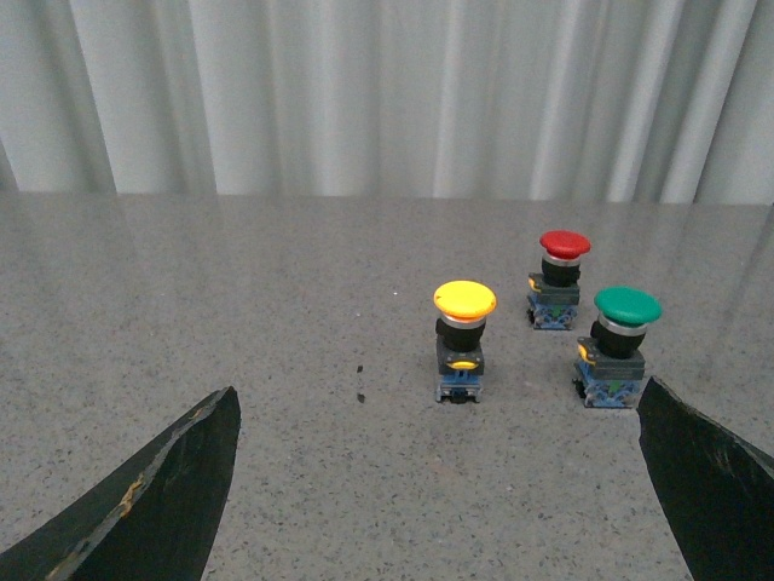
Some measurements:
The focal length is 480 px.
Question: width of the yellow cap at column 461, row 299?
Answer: 38mm

